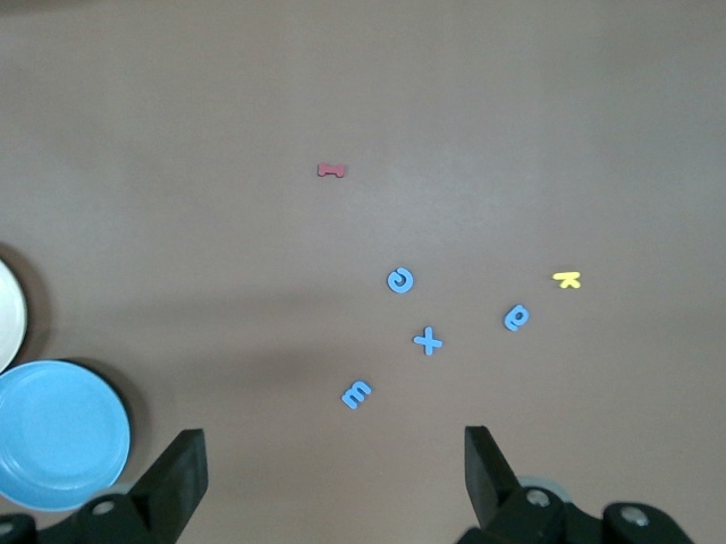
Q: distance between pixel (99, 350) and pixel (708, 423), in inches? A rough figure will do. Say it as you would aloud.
Thirty-three inches

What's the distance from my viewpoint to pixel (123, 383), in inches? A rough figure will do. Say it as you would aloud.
Twenty-three inches

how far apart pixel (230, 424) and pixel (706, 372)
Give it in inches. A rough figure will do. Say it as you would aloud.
Twenty-six inches

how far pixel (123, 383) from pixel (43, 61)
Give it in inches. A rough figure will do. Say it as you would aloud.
Seventeen inches

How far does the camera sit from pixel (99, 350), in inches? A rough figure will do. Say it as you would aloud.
Twenty-three inches

